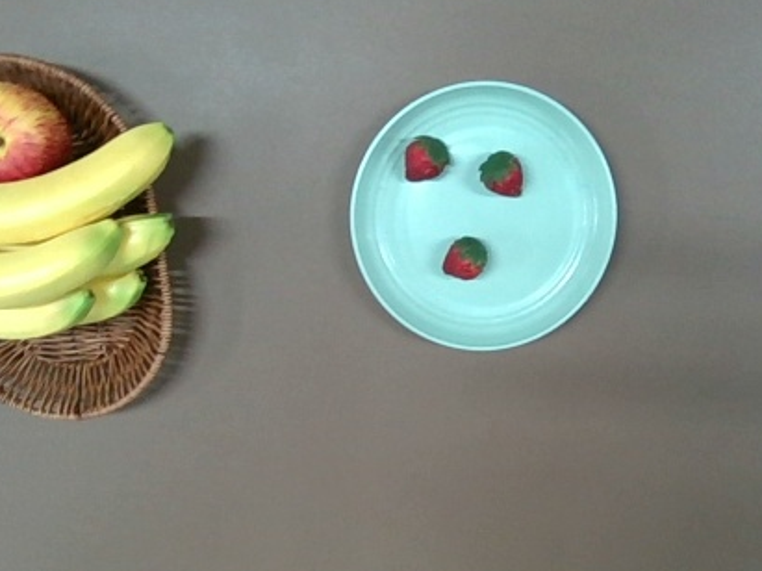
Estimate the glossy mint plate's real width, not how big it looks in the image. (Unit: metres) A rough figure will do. Probably around 0.20 m.
